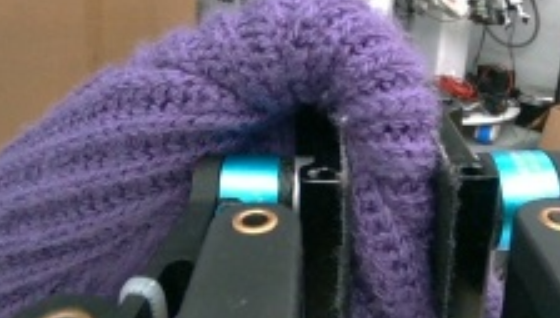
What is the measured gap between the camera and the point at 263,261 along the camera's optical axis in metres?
0.07

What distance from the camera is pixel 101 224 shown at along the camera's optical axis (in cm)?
9.8

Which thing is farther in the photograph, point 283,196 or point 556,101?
point 556,101

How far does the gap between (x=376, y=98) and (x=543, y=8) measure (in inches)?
135.20

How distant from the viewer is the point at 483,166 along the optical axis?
8.3cm

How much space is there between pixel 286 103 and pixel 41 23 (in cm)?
185.5

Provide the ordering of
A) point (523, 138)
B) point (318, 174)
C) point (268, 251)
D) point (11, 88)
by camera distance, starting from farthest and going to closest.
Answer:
1. point (523, 138)
2. point (11, 88)
3. point (318, 174)
4. point (268, 251)

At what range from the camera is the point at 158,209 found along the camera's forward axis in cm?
9.9

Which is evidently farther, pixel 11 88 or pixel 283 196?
pixel 11 88

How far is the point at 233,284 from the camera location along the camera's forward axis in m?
0.06

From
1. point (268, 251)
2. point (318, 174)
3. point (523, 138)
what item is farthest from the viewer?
point (523, 138)

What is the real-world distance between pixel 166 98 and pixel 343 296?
45mm

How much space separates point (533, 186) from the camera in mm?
82

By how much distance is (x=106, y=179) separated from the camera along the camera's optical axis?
0.10m

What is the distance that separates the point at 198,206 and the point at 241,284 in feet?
0.08

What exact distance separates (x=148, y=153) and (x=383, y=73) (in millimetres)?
43

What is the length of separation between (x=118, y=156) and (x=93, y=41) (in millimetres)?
1862

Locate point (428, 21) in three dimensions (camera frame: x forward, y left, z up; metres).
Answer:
(2.877, -0.815, 0.753)

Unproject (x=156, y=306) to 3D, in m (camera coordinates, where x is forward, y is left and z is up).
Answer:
(0.068, 0.015, -0.018)

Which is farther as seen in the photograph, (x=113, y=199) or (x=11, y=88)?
(x=11, y=88)

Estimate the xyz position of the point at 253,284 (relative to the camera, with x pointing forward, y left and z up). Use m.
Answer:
(0.063, 0.003, -0.014)

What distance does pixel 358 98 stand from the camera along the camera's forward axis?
3.54 inches

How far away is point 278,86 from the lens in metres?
0.09
